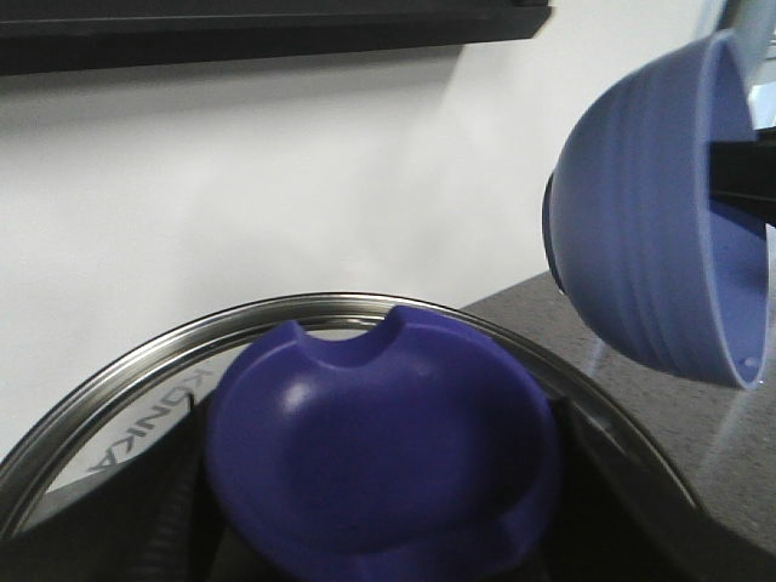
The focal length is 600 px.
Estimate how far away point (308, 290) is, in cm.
49.6
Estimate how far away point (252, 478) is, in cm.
10.0
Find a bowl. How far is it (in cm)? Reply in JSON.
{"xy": [643, 229], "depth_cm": 22.8}
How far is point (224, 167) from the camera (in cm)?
39.7
